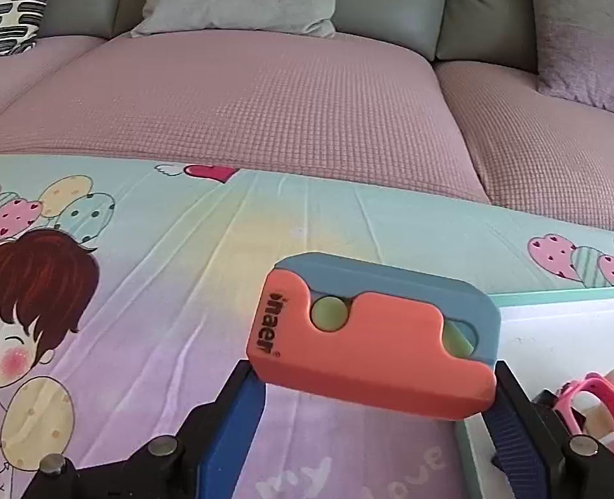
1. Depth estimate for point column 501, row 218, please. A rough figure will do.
About 14 in from the camera.
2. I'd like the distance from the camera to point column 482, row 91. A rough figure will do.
25 in.
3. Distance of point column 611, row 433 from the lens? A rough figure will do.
Approximately 7 in.
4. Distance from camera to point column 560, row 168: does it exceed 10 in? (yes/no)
yes
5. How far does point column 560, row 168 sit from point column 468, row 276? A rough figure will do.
Looks like 11 in.
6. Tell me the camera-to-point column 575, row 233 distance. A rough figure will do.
I'd say 14 in.
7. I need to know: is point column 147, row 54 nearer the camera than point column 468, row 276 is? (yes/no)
no
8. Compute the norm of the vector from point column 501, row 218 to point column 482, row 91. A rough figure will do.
Around 16 in, point to point.
